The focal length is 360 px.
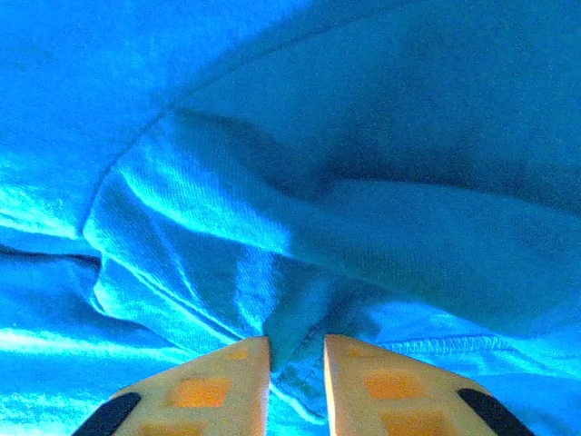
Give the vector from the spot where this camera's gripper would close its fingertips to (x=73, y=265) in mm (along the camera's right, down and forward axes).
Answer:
(-62, -22, 4)

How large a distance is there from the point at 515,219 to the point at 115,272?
9.6 cm

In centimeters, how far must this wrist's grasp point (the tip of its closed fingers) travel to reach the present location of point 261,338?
1.3

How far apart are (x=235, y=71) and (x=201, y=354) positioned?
3.31 inches

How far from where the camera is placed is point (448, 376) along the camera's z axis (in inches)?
2.64

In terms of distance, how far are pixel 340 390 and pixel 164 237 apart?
47mm

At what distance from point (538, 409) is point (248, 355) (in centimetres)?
13.5

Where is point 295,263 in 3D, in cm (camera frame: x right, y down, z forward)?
(0.1, 1.1, 8.2)

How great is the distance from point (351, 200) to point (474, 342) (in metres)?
0.07

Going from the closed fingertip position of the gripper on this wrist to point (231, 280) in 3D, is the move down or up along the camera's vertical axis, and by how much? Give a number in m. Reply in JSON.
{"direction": "up", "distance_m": 0.021}

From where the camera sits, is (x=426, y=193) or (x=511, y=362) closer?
(x=426, y=193)

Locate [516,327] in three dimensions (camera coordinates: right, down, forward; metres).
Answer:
(0.055, 0.027, 0.087)

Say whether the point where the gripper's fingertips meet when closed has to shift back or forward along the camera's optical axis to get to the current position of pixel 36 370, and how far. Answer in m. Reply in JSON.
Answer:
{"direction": "forward", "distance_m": 0.023}

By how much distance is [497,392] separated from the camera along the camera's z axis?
0.14 m

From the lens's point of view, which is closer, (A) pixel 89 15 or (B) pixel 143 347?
(A) pixel 89 15

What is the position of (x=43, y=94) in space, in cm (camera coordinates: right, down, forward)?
(-4.8, -2.3, 6.7)

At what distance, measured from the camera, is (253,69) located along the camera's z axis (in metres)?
0.07

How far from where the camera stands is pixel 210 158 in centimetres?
6.4

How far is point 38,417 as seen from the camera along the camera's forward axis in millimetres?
123

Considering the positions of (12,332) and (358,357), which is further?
(12,332)

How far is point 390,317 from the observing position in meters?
0.10

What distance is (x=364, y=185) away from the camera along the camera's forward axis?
0.247 feet

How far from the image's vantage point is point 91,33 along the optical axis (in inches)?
2.51

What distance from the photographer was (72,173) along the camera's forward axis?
7.0 cm
